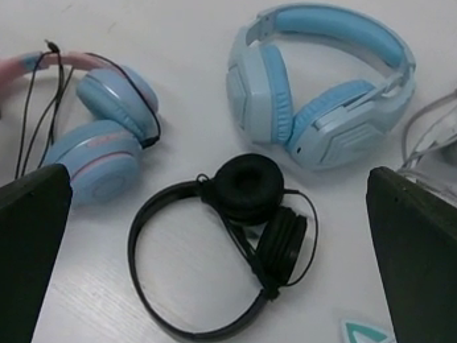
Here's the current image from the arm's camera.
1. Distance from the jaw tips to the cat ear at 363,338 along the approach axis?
That'd be 57 millimeters.
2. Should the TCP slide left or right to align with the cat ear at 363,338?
Should be right.
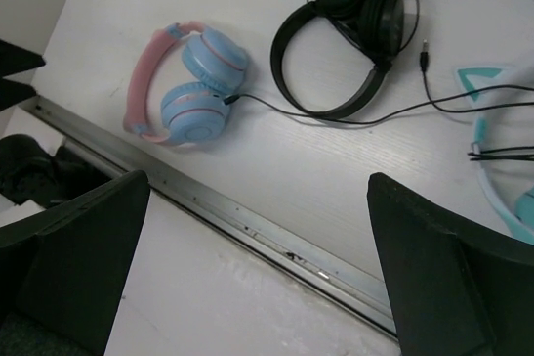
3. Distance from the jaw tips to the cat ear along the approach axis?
That'd be 185 millimeters.
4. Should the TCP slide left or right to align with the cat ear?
Should be right.
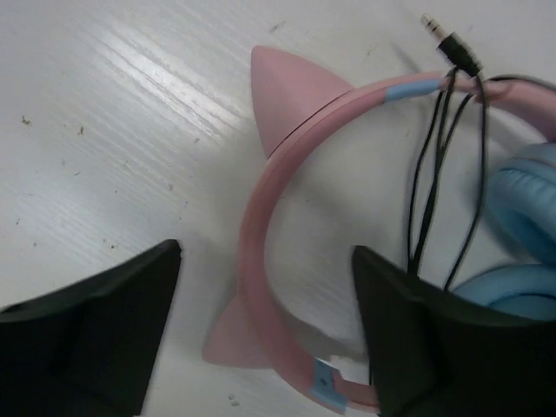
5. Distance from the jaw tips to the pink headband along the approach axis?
That'd be 68 millimeters.
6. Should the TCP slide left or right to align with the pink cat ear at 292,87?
Should be right.
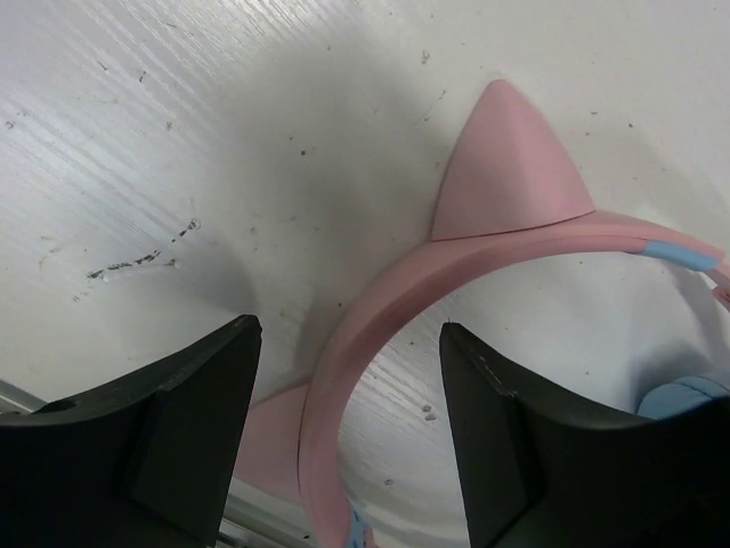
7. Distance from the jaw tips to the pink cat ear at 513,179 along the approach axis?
That'd be 24 millimeters.
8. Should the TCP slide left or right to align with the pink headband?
Should be right.
